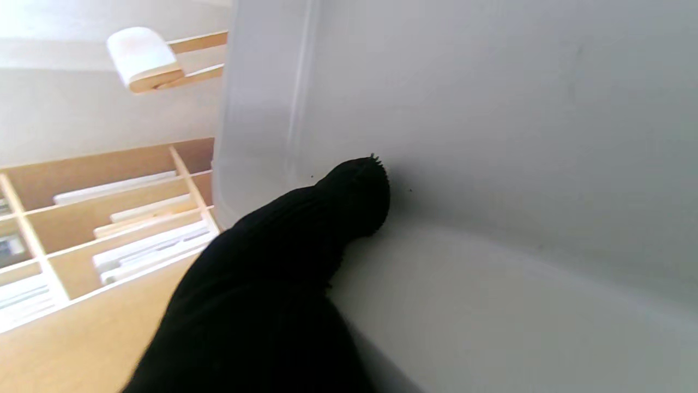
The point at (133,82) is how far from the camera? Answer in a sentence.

The camera's distance to the point at (133,82) comes out to 24.6 centimeters.

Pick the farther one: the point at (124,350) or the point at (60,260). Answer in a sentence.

As for the point at (124,350) and the point at (60,260), the farther away is the point at (124,350).

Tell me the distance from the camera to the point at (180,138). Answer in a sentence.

Seen from the camera, the point at (180,138) lies at a depth of 27.9 centimeters.

